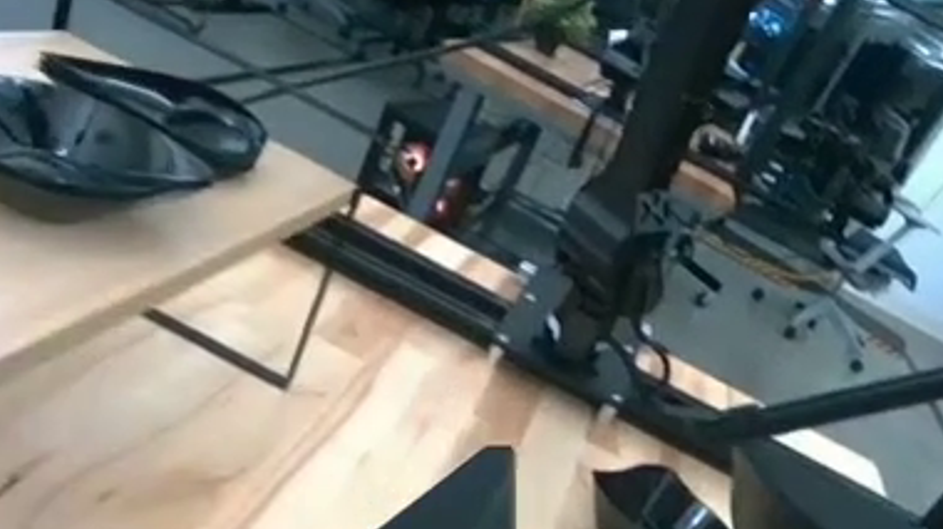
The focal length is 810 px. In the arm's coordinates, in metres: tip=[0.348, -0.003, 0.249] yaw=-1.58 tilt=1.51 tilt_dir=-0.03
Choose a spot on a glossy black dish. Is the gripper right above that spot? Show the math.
Glossy black dish: at (58, 152)
Spot straight below the gripper: below the picture
Gap right in the picture: about -0.185 m
Gap up in the picture: about 0.209 m
Picture right, in the arm's axes = (cos(yaw), sin(yaw)) = (cos(-1.58), sin(-1.58)) = (-0.009, -1.000)
Picture up, in the arm's axes = (-sin(yaw), cos(yaw)) = (1.000, -0.009)
Move = gap right * picture right + gap up * picture up = -0.185 * (-0.009, -1.000) + 0.209 * (1.000, -0.009) = (0.211, 0.183) m
New position = tip + move = (0.348, -0.003) + (0.211, 0.183) = (0.559, 0.180) m
Distance to move = sqrt(0.211^2 + 0.183^2) = 0.279 m
Lined up (within 0.02 m)? 0.279 >= 0.02, so no
